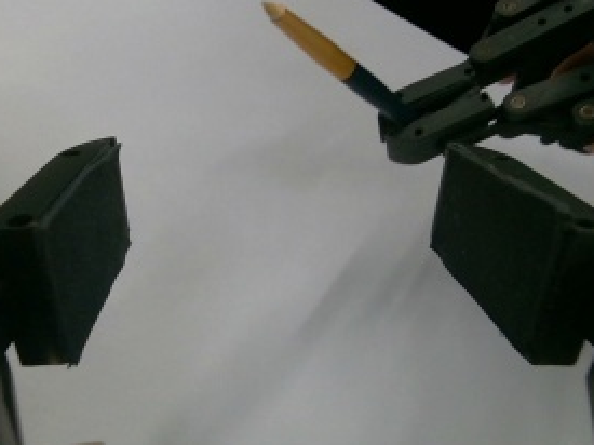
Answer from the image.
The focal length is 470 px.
From the camera's viewpoint, is the point at [318, 355] closer in than the point at [320, 3]?
Yes.

From the camera's viewpoint, is the point at [230, 68] closer in than the point at [50, 197]?
No.

From the camera's viewpoint, is the point at [268, 424] closer in than the point at [227, 135]?
Yes.

From the camera, how far is the point at [29, 63] (mm)?
263 millimetres.

